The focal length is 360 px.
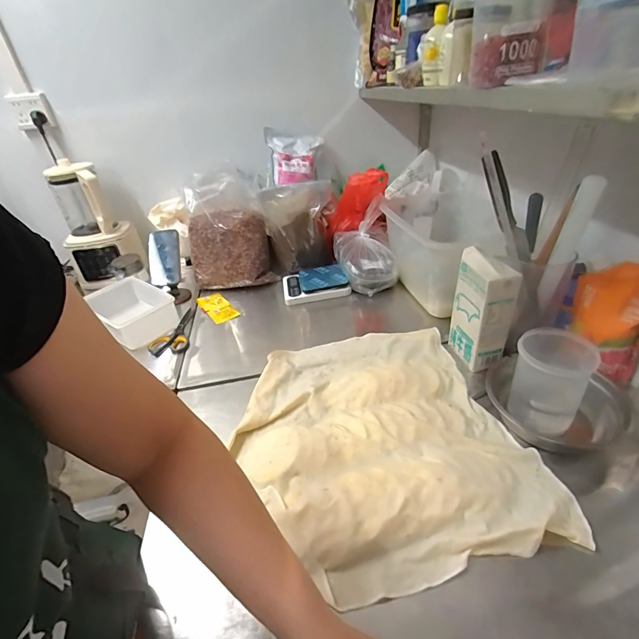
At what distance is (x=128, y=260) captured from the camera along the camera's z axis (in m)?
1.058

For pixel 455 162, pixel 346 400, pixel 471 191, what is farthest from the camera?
pixel 455 162

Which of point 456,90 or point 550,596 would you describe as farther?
point 456,90

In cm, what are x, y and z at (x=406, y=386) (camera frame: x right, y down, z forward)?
(15.5, 11.9, 64.0)

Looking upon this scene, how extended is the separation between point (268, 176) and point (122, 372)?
100.7cm

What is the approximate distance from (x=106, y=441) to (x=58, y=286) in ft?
0.412

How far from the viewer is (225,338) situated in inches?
43.95

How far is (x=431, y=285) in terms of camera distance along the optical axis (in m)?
0.796

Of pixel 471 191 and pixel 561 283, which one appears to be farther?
pixel 471 191

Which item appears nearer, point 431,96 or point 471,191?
point 431,96

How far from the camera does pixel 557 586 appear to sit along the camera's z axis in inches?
15.68

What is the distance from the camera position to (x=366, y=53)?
1000mm

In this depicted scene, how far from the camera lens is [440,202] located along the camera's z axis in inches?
39.50

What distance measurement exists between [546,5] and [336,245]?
2.169 ft

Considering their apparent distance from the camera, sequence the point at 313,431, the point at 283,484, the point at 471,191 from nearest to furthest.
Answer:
1. the point at 283,484
2. the point at 313,431
3. the point at 471,191

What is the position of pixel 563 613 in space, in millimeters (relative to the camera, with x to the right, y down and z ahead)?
(255, 307, 378)

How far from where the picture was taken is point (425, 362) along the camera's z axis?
71.1 centimetres

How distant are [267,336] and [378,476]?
0.617 m

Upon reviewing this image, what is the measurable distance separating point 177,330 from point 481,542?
2.471ft

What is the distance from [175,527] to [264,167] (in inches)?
42.56

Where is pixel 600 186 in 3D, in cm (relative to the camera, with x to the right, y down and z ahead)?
(35.4, -16.8, 45.6)

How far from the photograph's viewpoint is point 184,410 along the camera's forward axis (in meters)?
0.336

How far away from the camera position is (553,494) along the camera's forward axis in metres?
0.476
